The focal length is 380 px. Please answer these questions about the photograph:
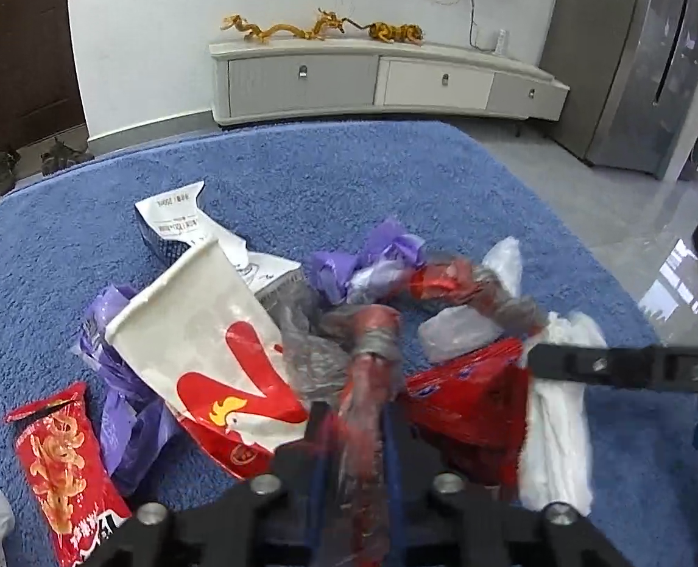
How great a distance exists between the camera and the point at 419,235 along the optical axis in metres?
0.28

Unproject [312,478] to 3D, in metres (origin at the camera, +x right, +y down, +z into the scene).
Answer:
(-0.009, 0.046, 0.080)

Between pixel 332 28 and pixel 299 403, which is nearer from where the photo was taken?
pixel 299 403

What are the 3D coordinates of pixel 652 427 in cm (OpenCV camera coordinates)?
(20.3, 9.1, 17.5)

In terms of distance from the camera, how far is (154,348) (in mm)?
134

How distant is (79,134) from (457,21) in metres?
2.03

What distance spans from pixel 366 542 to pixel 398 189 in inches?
11.43

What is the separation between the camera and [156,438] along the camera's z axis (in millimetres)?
145

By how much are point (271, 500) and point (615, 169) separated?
2550 mm

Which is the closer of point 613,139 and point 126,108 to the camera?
point 126,108

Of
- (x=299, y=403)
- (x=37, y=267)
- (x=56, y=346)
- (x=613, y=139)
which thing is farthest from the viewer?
(x=613, y=139)

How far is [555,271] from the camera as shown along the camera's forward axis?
273 mm

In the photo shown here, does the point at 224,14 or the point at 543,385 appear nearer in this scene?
the point at 543,385

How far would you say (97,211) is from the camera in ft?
0.92

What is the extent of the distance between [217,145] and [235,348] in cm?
30.1

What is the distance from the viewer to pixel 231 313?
0.15 metres

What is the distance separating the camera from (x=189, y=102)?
1.42 metres

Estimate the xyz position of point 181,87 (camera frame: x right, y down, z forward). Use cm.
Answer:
(-72.7, -86.8, 135.6)

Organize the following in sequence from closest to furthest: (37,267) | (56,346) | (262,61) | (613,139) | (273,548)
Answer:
(273,548) < (56,346) < (37,267) < (262,61) < (613,139)

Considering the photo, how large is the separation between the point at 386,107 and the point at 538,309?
1511mm

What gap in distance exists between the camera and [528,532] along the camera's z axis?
0.06 meters

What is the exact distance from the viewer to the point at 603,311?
24.7 cm

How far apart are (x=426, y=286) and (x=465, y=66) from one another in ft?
5.39
